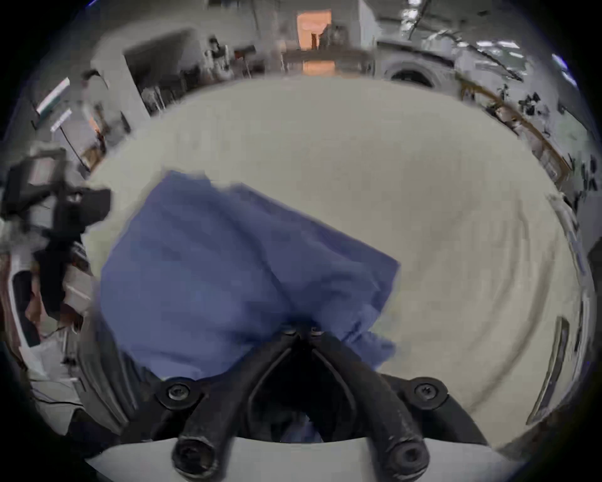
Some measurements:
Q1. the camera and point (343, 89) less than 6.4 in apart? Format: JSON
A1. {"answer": false}

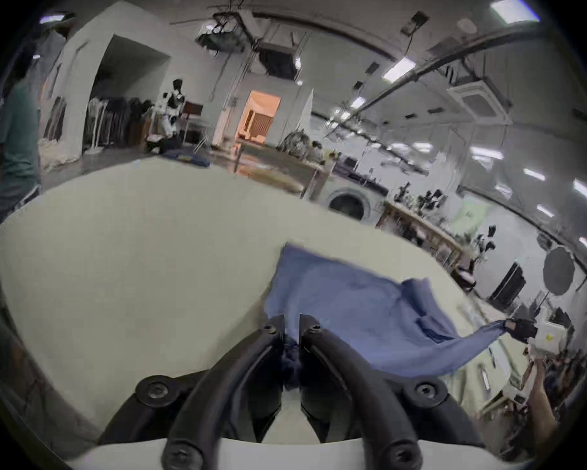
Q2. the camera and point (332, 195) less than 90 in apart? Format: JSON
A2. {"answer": true}

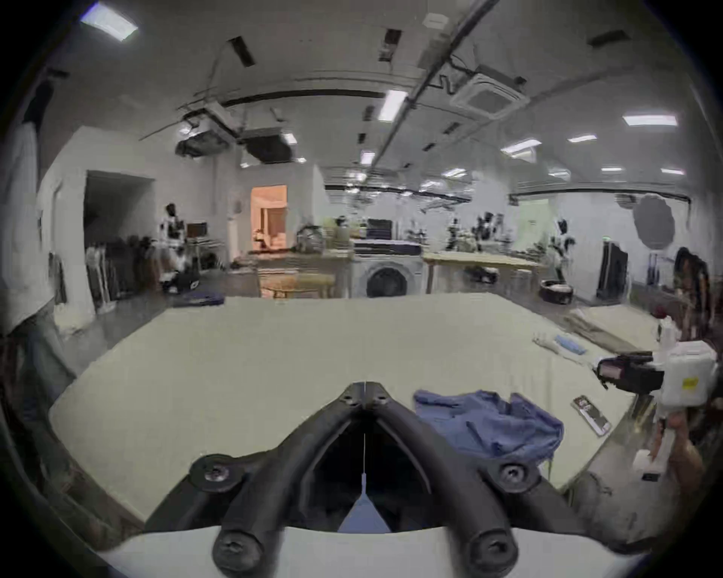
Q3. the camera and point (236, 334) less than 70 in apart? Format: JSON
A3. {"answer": true}

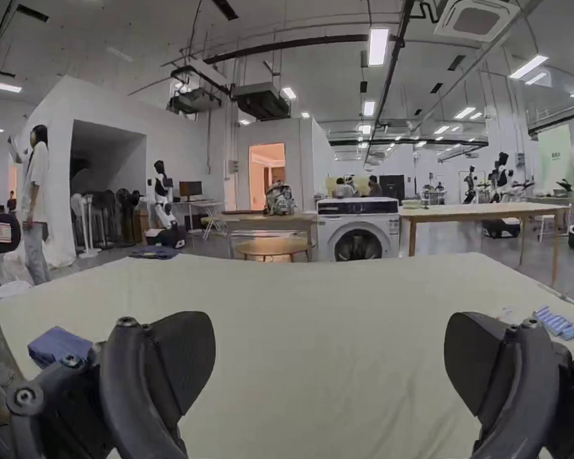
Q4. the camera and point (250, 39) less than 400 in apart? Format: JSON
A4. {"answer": true}

